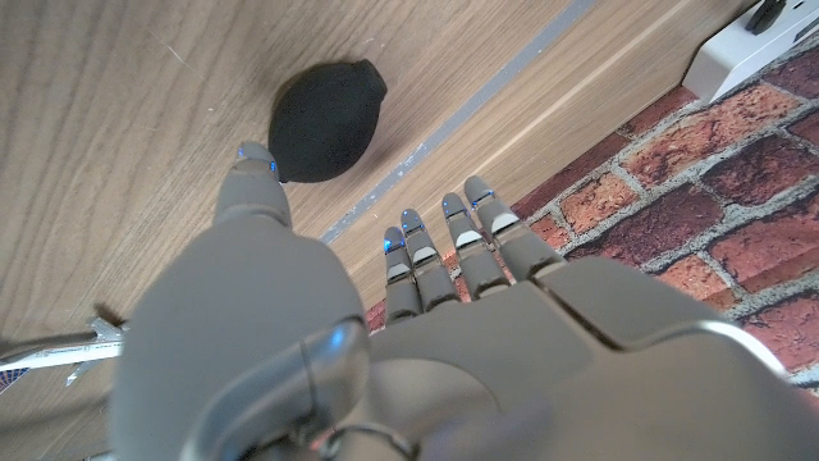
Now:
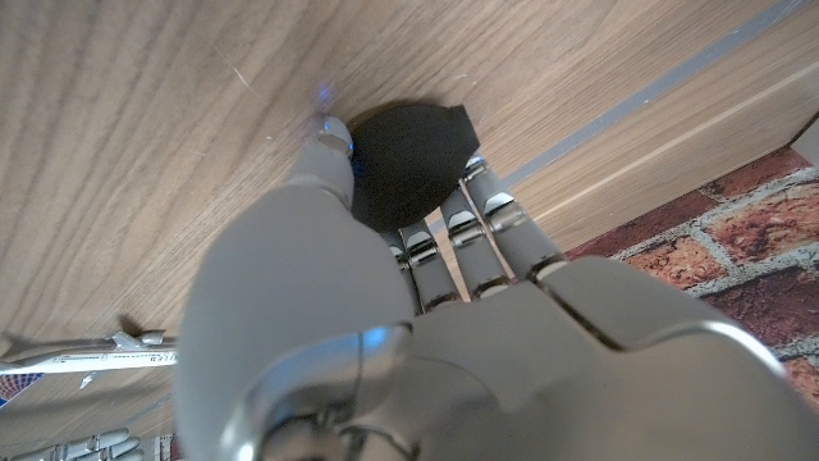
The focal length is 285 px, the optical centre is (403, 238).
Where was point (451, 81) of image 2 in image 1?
[361, 45]
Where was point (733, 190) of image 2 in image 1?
[641, 127]
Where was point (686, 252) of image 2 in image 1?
[608, 186]
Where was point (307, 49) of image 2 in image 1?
[230, 25]
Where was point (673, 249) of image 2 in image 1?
[598, 185]
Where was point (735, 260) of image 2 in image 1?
[644, 186]
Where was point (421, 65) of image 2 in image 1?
[332, 33]
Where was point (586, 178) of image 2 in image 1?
[510, 127]
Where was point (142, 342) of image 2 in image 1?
[122, 330]
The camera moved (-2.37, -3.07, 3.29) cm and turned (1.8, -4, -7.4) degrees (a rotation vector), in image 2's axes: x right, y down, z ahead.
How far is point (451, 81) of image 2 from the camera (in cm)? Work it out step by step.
Same point in image 1: (361, 45)
Lens distortion: small, but non-square pixels can throw off triangulation
Depth ≈ 14.6 cm
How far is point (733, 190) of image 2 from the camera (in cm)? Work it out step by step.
Same point in image 1: (641, 127)
Lens distortion: small, but non-square pixels can throw off triangulation
Depth ≈ 34.6 cm
